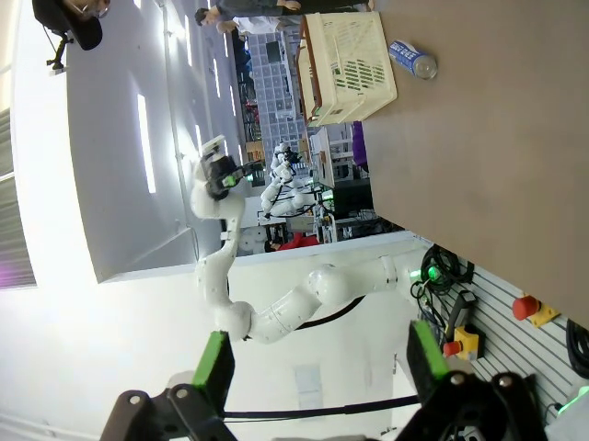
Which one is closer to the lens, pixel <375, 420> or the can at <411, 56>, in this image?
Answer:
can at <411, 56>
checking depth order, the basket at <350, 63> or pixel <166, 355> nearer the camera?
Answer:
basket at <350, 63>
what is distance of pixel <149, 26> to the camera
Report lengths in cm. A rough figure will do.
Answer:
317
What's the depth to pixel <32, 378>, in cm? A rough figure will do.
Answer:
215
Can you tell how far pixel <534, 151> is from the camera, in cm? A rough figure will do.
Answer:
34
